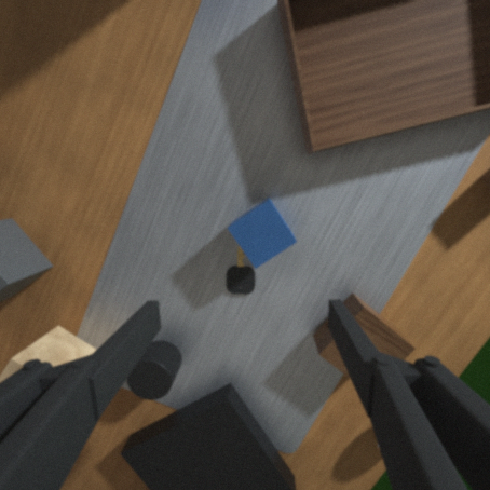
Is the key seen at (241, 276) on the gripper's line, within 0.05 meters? Yes
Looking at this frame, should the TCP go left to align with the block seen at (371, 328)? No
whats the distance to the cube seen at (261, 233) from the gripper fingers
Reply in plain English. Roughly 0.097 meters.
